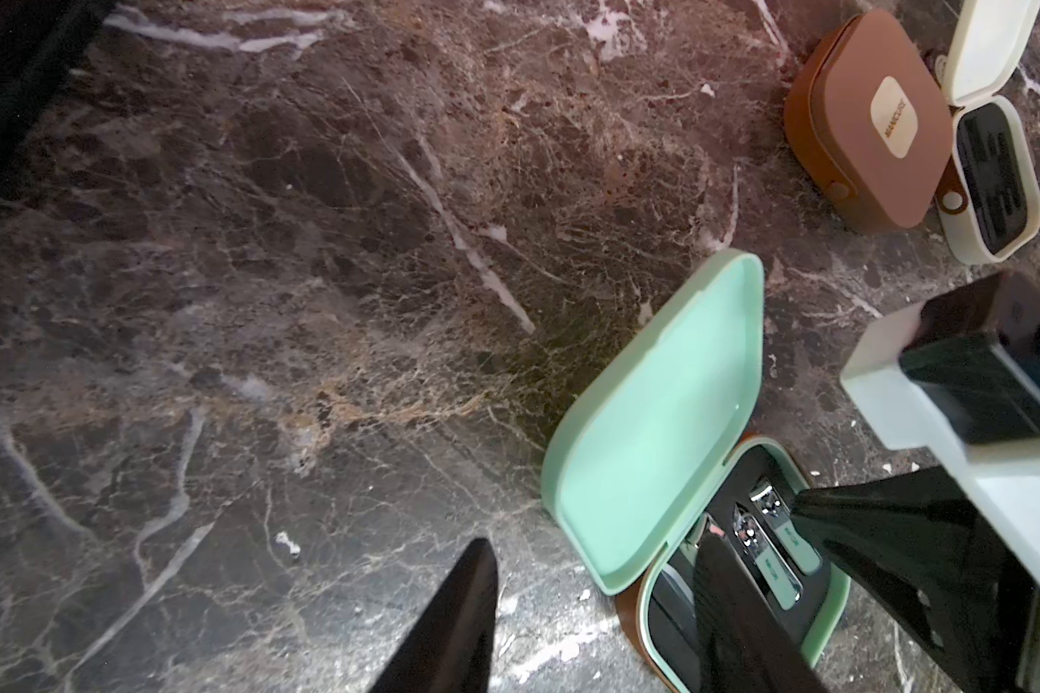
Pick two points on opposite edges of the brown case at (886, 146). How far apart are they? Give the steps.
Actual span: about 11.4 cm
Edge pixels: (818, 45), (927, 208)
Span in pixels = sqrt((927 - 818)^2 + (208 - 45)^2) = 196 px
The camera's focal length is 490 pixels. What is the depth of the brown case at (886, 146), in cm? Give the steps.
Distance from the camera = focal length * actual span / span in pixels = 490 * 11.4 / 196 = 28.5 cm
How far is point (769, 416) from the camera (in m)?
0.264
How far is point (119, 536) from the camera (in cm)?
14.4
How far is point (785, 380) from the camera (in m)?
0.272
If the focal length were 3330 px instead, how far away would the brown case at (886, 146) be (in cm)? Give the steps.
Distance from the camera = focal length * actual span / span in pixels = 3330 * 11.4 / 196 = 193.7 cm
